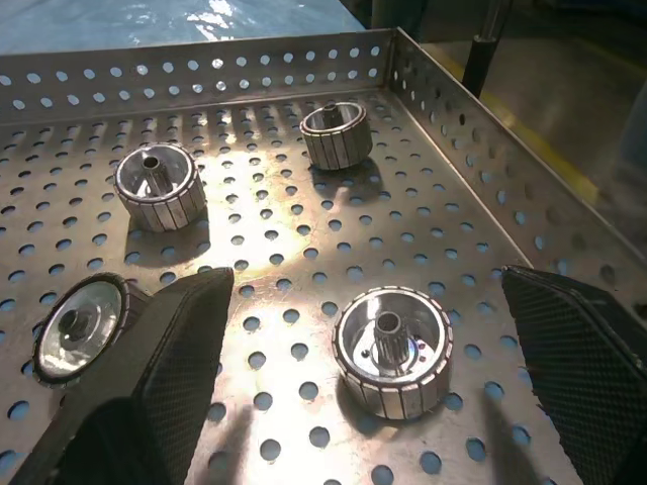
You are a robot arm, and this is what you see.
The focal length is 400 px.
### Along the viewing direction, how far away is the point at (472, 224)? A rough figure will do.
about 19 centimeters

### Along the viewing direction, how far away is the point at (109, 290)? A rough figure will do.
about 14 centimeters

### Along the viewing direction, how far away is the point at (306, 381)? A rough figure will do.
about 13 centimeters

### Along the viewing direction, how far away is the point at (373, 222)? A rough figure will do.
about 19 centimeters

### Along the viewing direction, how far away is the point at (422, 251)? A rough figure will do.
about 17 centimeters

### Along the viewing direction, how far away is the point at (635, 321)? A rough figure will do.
about 7 centimeters

